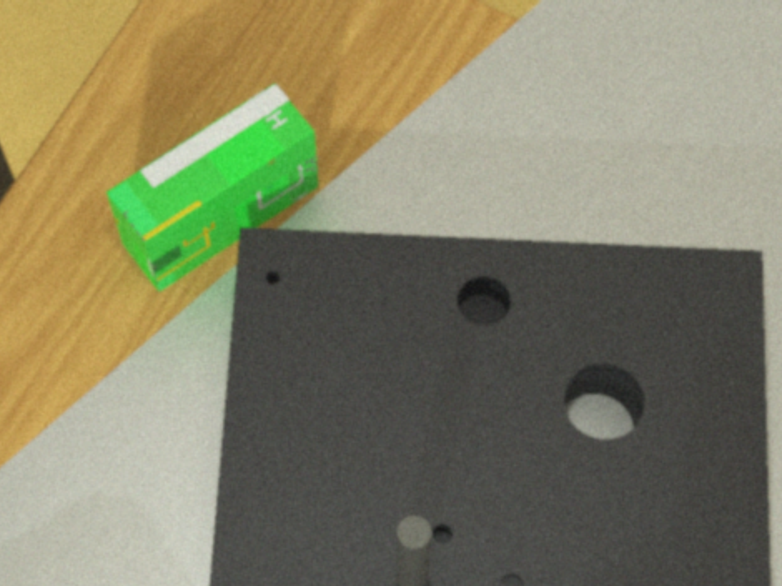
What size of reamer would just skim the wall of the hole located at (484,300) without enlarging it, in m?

0.022

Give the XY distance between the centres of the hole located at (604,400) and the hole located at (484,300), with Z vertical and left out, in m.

0.065

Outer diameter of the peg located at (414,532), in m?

0.012

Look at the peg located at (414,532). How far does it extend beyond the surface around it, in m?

0.064

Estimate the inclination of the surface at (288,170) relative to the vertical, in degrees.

0

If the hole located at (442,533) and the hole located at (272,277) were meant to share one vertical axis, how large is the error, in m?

0.131

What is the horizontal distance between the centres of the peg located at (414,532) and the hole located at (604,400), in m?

0.108

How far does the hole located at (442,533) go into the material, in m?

0.011

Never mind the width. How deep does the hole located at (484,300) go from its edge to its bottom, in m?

0.020

